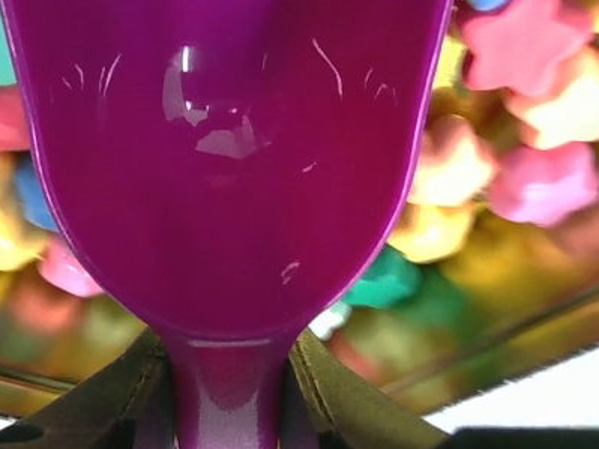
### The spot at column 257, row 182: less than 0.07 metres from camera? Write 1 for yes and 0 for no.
0

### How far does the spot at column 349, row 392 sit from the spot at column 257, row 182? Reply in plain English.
roughly 0.038 metres

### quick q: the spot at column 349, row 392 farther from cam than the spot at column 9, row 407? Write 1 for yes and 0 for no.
0

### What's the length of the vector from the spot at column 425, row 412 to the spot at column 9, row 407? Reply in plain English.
Close to 0.107 metres.

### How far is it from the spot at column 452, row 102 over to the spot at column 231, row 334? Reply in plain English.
Somewhere around 0.075 metres.

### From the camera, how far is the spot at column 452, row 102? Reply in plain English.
The depth is 0.137 metres.

